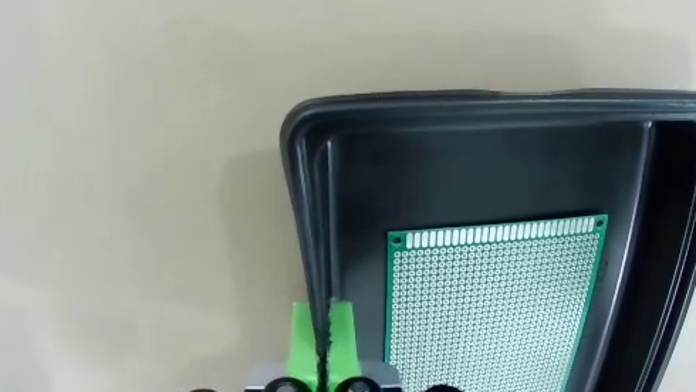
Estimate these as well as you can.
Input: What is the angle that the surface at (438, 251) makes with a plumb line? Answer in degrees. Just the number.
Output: 87
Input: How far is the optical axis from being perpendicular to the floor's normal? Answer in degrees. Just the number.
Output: 66
